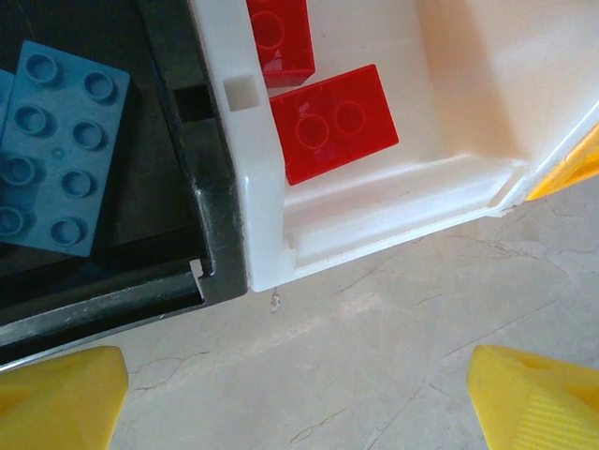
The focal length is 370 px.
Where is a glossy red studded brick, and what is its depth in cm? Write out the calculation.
Pixel: (333, 122)
Opposite edges: (318, 82), (345, 163)
Apparent span = √((345 - 318)² + (163 - 82)²) = 85 px
True span ≈ 3.1 cm
Distance from the camera = focal length · true span / apparent span = 370 · 3.1 / 85 = 13.5 cm
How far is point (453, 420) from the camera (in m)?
0.22
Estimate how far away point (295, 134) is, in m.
0.13
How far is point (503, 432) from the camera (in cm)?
7.9
